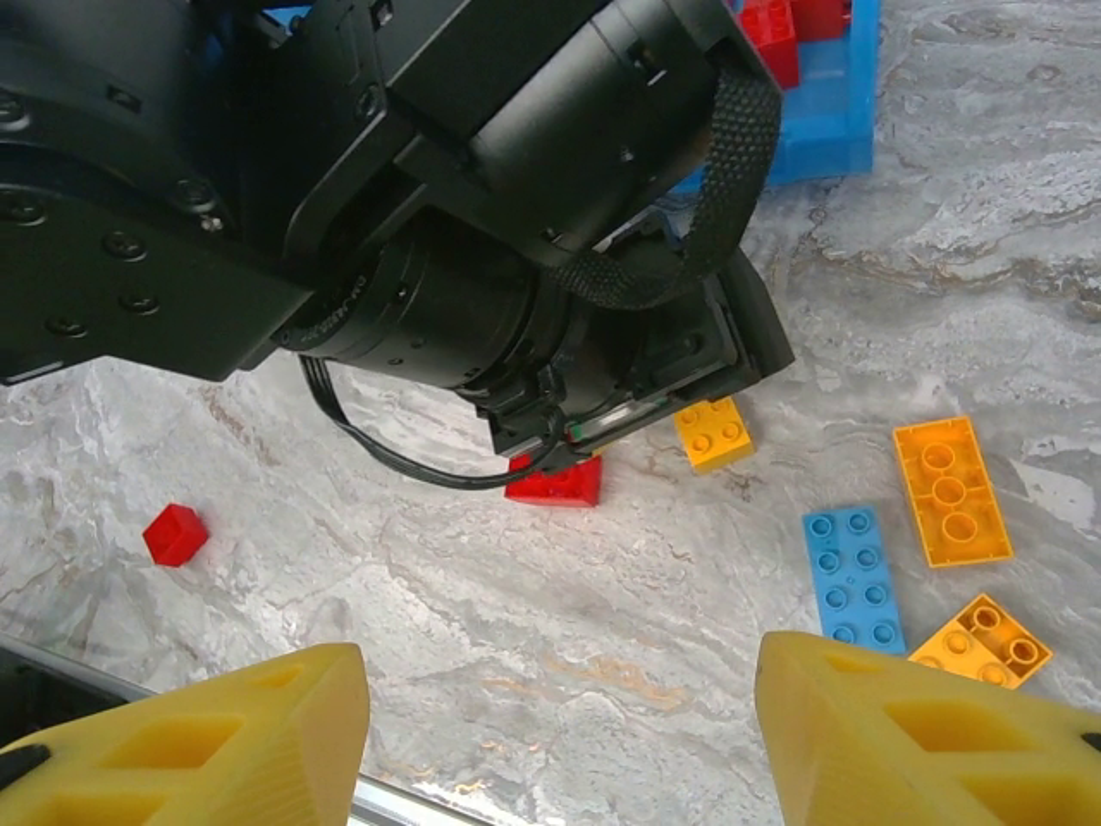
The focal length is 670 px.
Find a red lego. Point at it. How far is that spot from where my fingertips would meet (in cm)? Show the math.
Where the fingertips would meet: at (560, 668), depth ≈ 9.3 cm
Red lego: at (178, 534), depth ≈ 46.4 cm
Forward = object depth − fingertip depth = 46.4 − 9.3 = 37.1 cm
Right of the fingertips ≈ -26.2 cm
Down from the fingertips ≈ 4.8 cm
Straight-line distance = √(forward² + right² + down²) = √(37.1² + (-26.2)² + 4.8²) = 45.7 cm
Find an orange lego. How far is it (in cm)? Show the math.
Position in the image: (960, 529)
Edge pixels: (930, 424), (972, 564)
Apparent size = √((972 − 930)² + (564 − 424)²) = 146 px
Real size ≈ 6.3 cm
Depth = focal length × real size / apparent size = 670 × 6.3 / 146 = 28.9 cm
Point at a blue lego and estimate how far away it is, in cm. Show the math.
Position in the image: (857, 610)
Edge pixels: (818, 592), (890, 576)
Apparent size = √((890 − 818)² + (592 − 576)²) = 74 px
Real size ≈ 3.1 cm
Depth = focal length × real size / apparent size = 670 × 3.1 / 74 = 28.1 cm
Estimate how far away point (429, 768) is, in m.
0.359
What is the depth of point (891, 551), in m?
0.310
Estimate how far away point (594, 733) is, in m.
0.333
